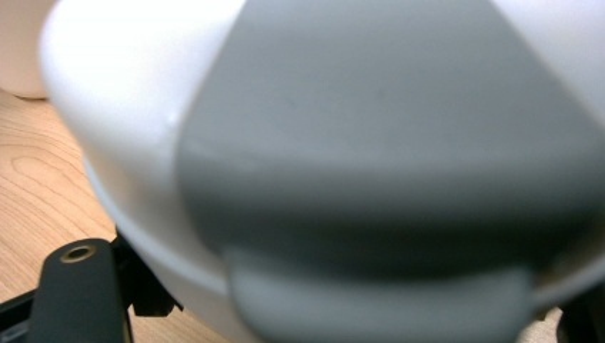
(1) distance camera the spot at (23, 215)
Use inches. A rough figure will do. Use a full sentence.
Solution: The spot at (23, 215) appears at a camera distance of 6 in.
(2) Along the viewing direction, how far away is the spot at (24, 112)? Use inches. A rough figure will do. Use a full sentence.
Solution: The distance between the lens and the spot at (24, 112) is 9 in.
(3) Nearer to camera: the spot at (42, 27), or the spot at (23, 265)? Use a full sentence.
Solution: Comparing the spot at (42, 27) and the spot at (23, 265), the smaller distance from the camera belongs to the spot at (23, 265).
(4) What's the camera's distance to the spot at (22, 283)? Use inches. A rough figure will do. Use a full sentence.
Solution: In this image, the depth of the spot at (22, 283) is roughly 5 in.
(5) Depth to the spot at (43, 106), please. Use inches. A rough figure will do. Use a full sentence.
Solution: From the lens, the spot at (43, 106) is about 9 in away.
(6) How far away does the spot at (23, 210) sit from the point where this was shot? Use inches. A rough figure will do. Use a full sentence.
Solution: The spot at (23, 210) lies at roughly 6 in from the camera.
